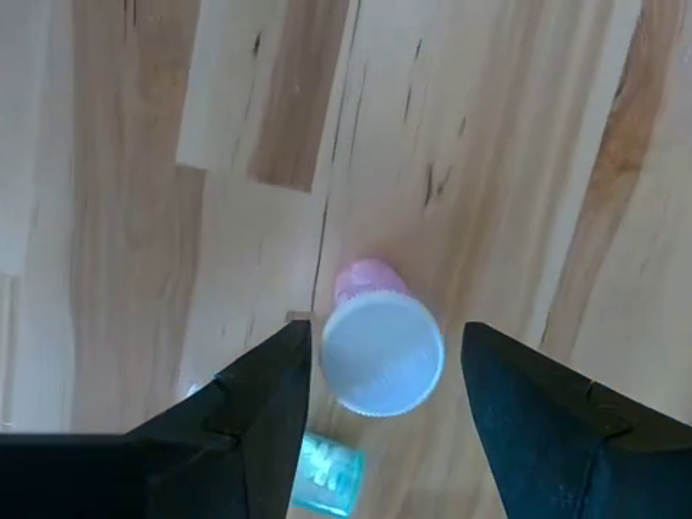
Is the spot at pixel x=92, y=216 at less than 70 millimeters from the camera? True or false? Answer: False.
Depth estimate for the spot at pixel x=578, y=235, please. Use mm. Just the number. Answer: 154
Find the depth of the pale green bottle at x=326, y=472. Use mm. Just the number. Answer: 158
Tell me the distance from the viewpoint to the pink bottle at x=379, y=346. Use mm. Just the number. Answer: 98
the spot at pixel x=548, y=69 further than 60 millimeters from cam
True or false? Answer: True.
